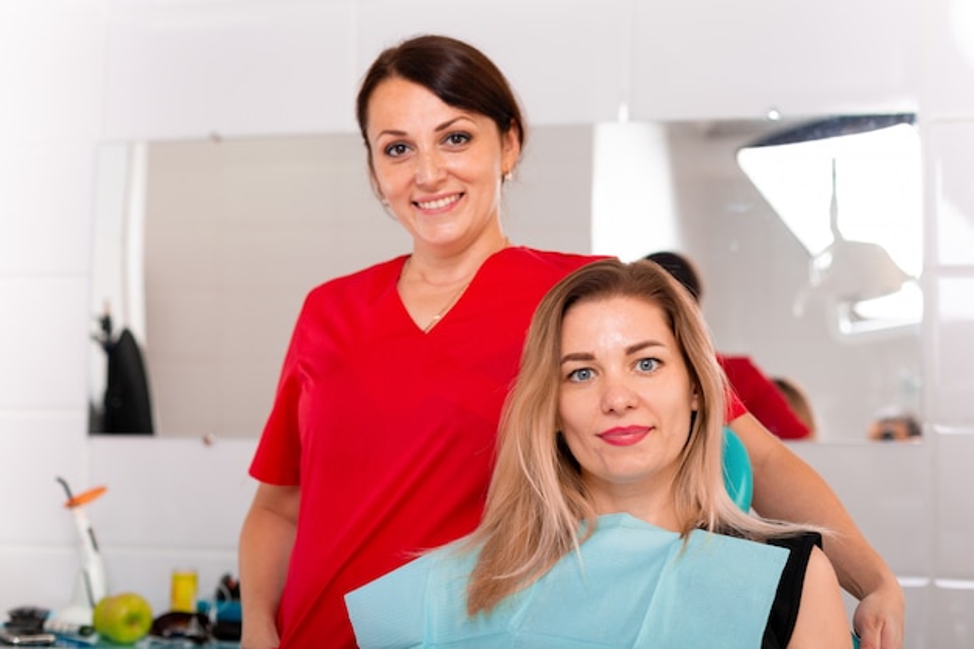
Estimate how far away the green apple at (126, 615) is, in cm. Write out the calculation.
Edge pixels: (92, 618), (152, 618)
Real size ~ 10.6 cm
Size in pixels = 152 - 92 = 60 px
Focal length ~ 1250 px
Depth = focal length * real size / size in pixels = 1250 * 10.6 / 60 = 220.8 cm
